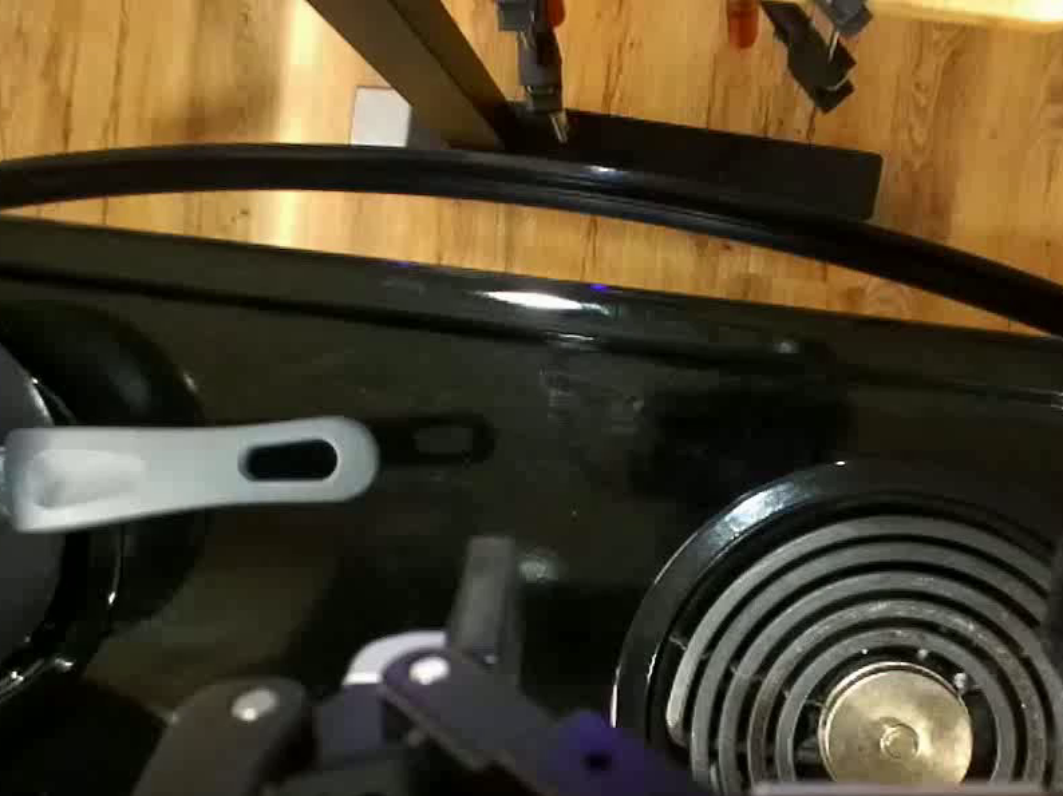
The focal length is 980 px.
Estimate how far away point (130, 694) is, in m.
0.455
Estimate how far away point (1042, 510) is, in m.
0.406
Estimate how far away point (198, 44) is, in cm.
134.5
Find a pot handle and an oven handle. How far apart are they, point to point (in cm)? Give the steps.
Pot handle: at (93, 476), depth ≈ 33.6 cm
Oven handle: at (188, 169), depth ≈ 50.4 cm
Gap across the image ≈ 16.4 cm
Depth gap = 50.4 - 33.6 = 16.8 cm
Distance = √(gap across the image² + depth gap²) = √(16.4² + 16.8²) = 23.5 cm
